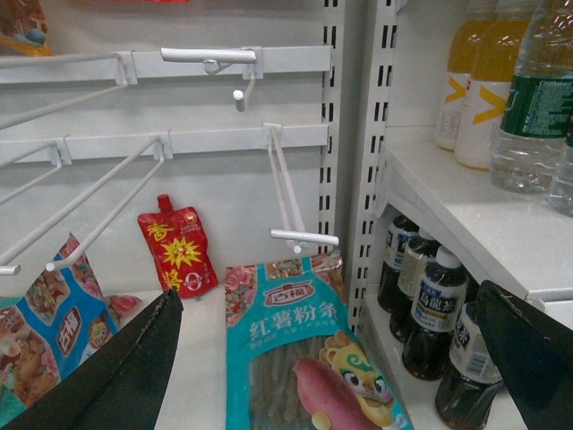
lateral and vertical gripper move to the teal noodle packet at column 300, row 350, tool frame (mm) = left: 2 / down: 290
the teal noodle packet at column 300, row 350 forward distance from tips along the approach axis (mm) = 230
